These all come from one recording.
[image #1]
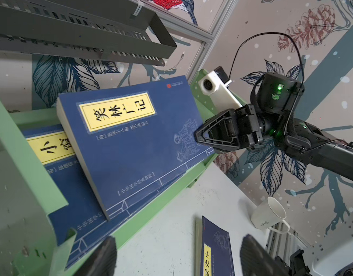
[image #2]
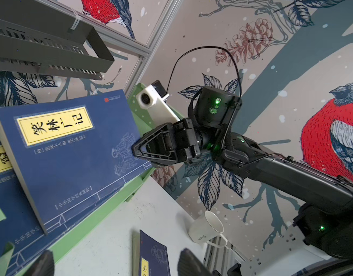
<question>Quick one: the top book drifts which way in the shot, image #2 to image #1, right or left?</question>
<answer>right</answer>
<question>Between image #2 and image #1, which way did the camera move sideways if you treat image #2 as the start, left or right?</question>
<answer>left</answer>
